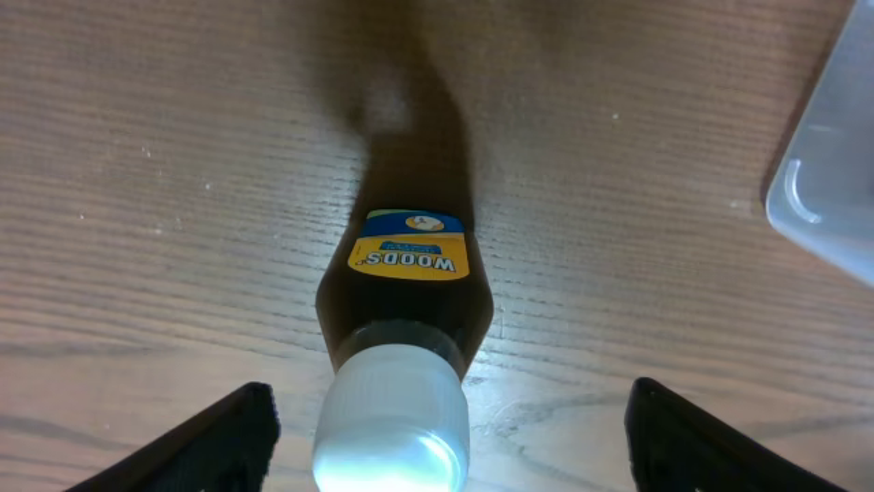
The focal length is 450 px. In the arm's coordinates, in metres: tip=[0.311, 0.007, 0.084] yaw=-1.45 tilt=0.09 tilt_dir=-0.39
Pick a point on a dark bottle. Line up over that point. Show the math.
Dark bottle: pixel (404, 294)
Where the gripper would land: (435, 403)
Gap right in the image: about -0.007 m
Gap up in the image: about 0.013 m
Image right, in the arm's axes = (cos(yaw), sin(yaw)) = (cos(-1.45), sin(-1.45)) = (0.121, -0.993)
Image up, in the arm's axes = (-sin(yaw), cos(yaw)) = (0.993, 0.121)
Move = gap right * image right + gap up * image up = -0.007 * (0.121, -0.993) + 0.013 * (0.993, 0.121) = (0.012, 0.009) m
Goal = tip + move = (0.311, 0.007) + (0.012, 0.009) = (0.323, 0.016) m
Length of the move = sqrt(0.012^2 + 0.009^2) = 0.015 m
Lined up already (within 0.02 m)? 0.015 < 0.02, so yes
